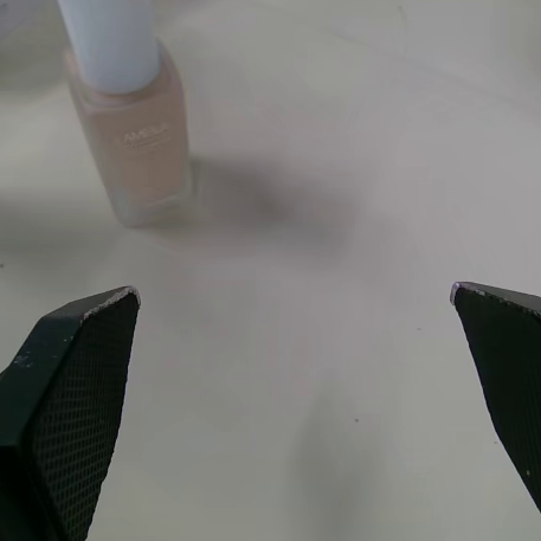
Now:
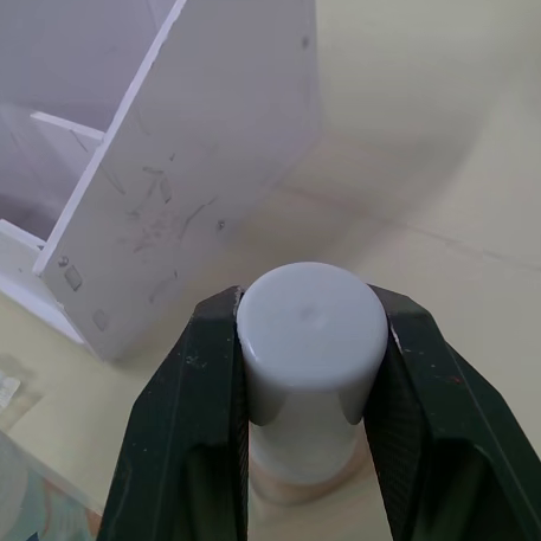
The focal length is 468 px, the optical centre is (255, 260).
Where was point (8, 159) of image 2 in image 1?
out of view
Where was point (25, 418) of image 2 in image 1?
out of view
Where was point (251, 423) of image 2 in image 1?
on the gripper
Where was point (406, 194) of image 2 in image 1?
out of view
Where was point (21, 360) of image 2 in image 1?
out of view
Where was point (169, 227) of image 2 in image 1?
out of view
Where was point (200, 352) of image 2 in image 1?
on the gripper
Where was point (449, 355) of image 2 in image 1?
on the gripper
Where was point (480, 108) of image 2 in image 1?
out of view
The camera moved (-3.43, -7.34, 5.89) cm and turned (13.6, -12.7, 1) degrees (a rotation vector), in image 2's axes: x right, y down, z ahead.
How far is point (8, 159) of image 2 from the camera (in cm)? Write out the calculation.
Match in image 1: out of view, so can't triangulate
Depth by eye ~ 23.9 cm
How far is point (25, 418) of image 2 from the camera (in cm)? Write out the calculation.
Match in image 1: out of view, so can't triangulate
Depth by eye ~ 19.2 cm
